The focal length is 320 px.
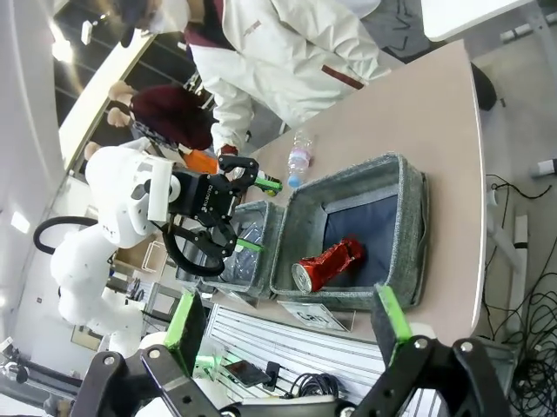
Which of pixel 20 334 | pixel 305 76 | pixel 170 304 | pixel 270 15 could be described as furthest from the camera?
pixel 20 334

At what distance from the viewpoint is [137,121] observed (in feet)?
6.911

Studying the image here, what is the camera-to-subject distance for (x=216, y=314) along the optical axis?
4.055 feet

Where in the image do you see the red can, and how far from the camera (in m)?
[325,263], 0.494 m

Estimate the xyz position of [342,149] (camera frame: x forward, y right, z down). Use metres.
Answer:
(0.721, 0.148, -0.154)

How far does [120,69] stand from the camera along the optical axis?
501.3cm

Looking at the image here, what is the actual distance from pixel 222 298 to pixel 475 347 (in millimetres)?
906

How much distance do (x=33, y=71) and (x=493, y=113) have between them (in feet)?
11.466

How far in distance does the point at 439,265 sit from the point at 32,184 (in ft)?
15.016

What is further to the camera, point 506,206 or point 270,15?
point 506,206

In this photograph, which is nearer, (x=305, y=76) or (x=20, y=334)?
(x=305, y=76)

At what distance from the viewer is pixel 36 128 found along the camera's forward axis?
2.729 meters

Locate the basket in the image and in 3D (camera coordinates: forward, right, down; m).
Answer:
(410, 208), at (0.418, 0.183, -0.010)

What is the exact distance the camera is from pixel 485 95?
49.66 inches

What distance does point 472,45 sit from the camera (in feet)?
4.856

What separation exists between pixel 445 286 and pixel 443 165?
0.197 meters

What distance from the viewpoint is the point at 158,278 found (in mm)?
2301

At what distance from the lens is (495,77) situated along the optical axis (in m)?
1.312

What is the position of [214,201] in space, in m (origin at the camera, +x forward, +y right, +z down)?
(0.456, -0.094, -0.021)
